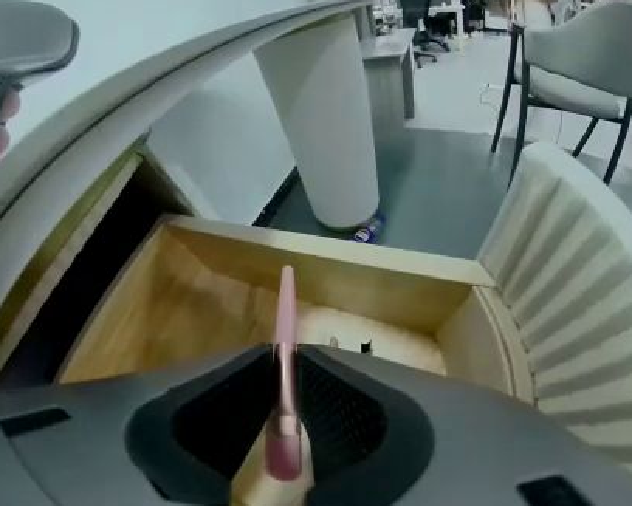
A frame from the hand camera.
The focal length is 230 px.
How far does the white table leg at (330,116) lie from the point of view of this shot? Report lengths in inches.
21.9in
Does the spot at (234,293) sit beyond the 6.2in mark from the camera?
Yes
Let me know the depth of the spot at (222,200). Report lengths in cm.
78.8cm
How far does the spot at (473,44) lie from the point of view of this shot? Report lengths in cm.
270.8cm
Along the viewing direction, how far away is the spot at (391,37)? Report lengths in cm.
123.7cm
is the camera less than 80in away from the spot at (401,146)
Yes
